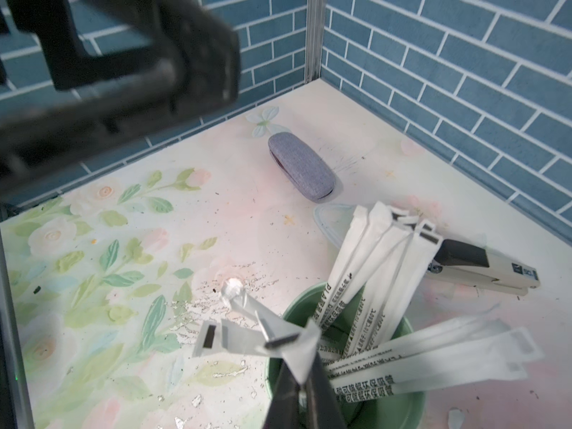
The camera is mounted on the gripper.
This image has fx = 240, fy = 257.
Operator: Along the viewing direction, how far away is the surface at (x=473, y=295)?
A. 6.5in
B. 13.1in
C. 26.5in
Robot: B
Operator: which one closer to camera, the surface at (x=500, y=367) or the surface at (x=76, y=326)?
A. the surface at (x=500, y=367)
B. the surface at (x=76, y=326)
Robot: A
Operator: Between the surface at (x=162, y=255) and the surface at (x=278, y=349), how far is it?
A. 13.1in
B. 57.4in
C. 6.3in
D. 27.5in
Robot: A
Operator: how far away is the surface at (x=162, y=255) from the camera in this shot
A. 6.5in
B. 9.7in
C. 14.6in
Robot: C
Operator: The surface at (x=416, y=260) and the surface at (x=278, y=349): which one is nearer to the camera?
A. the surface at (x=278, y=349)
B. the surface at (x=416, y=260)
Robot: A
